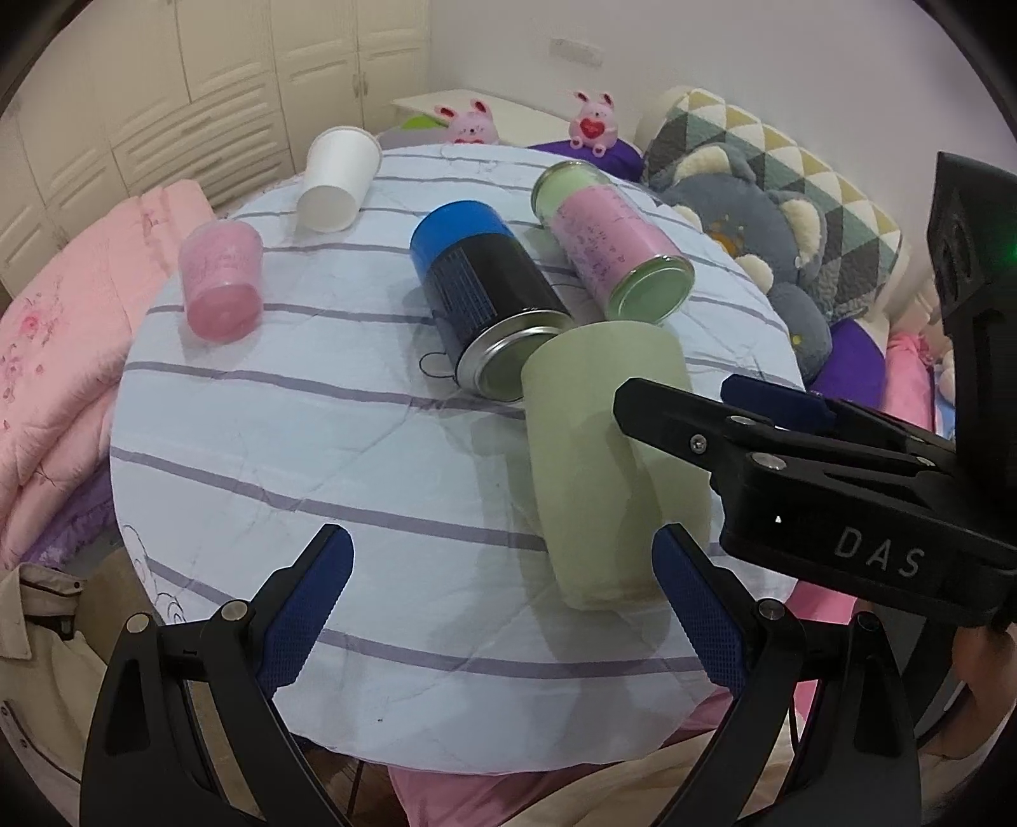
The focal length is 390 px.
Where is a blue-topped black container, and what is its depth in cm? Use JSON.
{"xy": [496, 308], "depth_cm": 16.5}
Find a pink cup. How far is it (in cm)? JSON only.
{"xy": [220, 256], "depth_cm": 18.7}
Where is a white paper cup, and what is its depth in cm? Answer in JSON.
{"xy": [344, 156], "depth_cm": 25.1}
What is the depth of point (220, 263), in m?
0.18
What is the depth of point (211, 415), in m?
0.19
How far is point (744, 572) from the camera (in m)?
0.17
